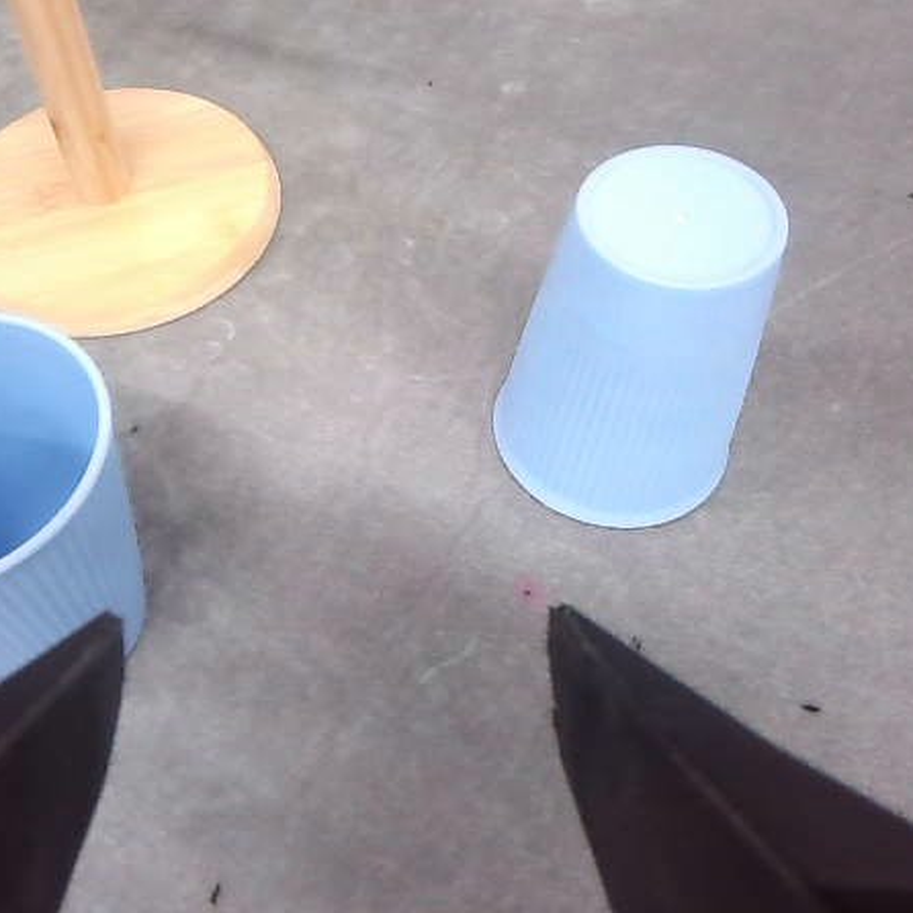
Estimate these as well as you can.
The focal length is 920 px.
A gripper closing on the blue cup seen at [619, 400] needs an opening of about 7 cm.
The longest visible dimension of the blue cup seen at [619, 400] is 12 cm.
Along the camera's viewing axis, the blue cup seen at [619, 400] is 28 cm out.
